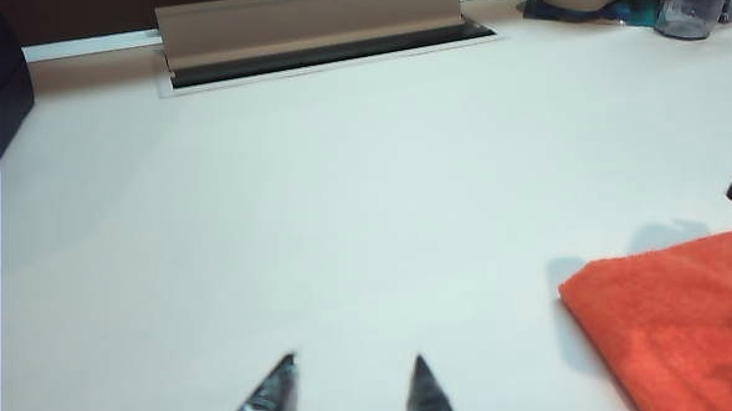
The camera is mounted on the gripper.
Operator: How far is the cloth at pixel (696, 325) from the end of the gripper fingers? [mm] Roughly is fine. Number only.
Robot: 243
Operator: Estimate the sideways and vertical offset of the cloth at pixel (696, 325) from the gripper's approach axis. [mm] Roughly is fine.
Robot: right by 150; down by 131
